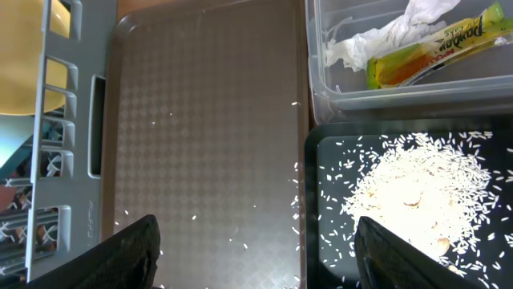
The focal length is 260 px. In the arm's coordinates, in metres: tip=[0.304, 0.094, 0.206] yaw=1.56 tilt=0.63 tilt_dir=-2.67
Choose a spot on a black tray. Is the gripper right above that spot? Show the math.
Black tray: at (325, 155)
Where the gripper would land: (314, 195)
Error right in the picture ~ 0.013 m
Error up in the picture ~ 0.045 m
Picture right, in the arm's axes = (cos(yaw), sin(yaw)) = (cos(1.56), sin(1.56)) = (0.011, 1.000)
Picture up, in the arm's axes = (-sin(yaw), cos(yaw)) = (-1.000, 0.011)
Move = error right * picture right + error up * picture up = 0.013 * (0.011, 1.000) + 0.045 * (-1.000, 0.011) = (-0.045, 0.013) m
New position = tip + move = (0.304, 0.094) + (-0.045, 0.013) = (0.259, 0.107) m
Distance to move = sqrt((-0.045)**2 + 0.013**2) = 0.047 m
Lined up (within 0.02 m)? 0.047 >= 0.02, so no
